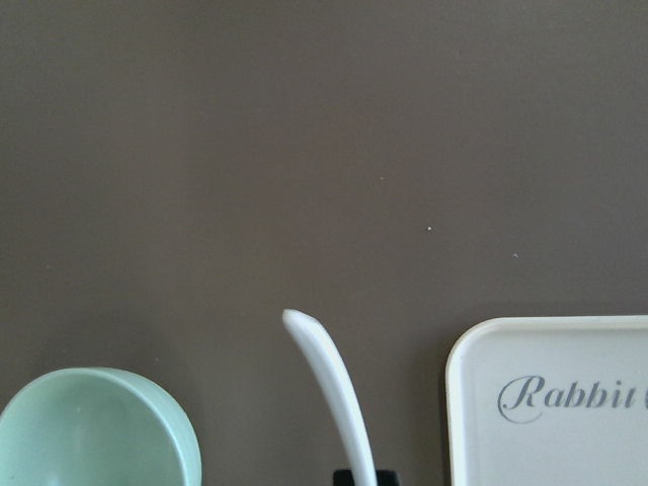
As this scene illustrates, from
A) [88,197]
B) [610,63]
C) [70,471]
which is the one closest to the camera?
[610,63]

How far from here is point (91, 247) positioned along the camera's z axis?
1.111 feet

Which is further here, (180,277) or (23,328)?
(23,328)

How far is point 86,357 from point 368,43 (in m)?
0.294

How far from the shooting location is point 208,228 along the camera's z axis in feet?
1.051

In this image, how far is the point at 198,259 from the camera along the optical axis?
321 mm

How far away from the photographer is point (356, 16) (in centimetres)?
30.2

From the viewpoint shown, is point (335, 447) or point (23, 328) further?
point (23, 328)

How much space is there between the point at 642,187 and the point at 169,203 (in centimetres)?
29.7

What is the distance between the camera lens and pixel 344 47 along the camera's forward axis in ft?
0.996

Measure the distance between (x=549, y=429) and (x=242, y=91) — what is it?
11.27 inches

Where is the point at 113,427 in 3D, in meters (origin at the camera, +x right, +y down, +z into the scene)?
(-0.139, 0.124, 0.309)

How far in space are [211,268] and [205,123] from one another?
0.101 metres

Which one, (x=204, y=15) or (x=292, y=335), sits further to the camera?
(x=204, y=15)

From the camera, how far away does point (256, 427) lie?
31.0 cm

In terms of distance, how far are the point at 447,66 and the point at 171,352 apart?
0.262 metres

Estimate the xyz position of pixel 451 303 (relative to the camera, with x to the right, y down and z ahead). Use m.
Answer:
(0.078, 0.038, 0.287)

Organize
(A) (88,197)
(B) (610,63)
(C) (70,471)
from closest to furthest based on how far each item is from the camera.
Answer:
(B) (610,63), (C) (70,471), (A) (88,197)

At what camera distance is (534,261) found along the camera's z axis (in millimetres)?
278

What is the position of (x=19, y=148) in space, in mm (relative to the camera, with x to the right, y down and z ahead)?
(-231, -71, 353)

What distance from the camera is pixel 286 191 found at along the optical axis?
0.310 m

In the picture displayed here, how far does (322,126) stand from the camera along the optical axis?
30.6cm

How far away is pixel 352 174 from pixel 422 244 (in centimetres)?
6.3
